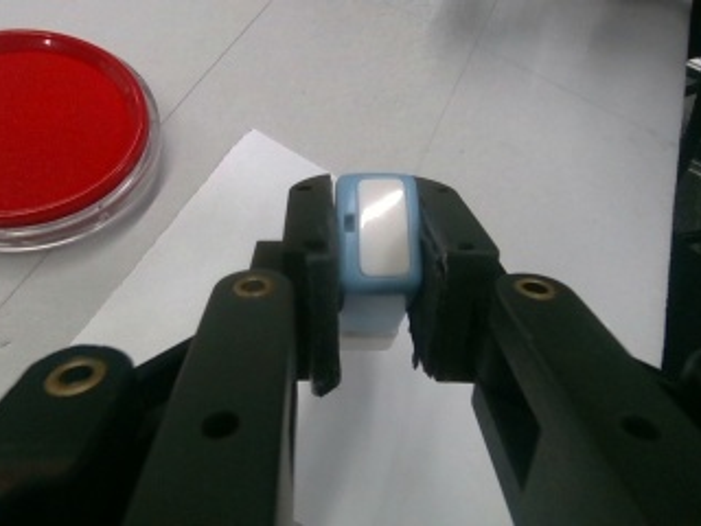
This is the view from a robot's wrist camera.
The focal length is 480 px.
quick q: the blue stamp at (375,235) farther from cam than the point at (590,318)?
yes
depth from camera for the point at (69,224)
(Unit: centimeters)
about 14cm
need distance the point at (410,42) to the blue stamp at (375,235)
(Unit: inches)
about 6in
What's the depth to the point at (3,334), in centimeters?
about 13cm
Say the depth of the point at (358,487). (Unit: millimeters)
about 133mm
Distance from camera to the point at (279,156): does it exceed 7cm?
yes
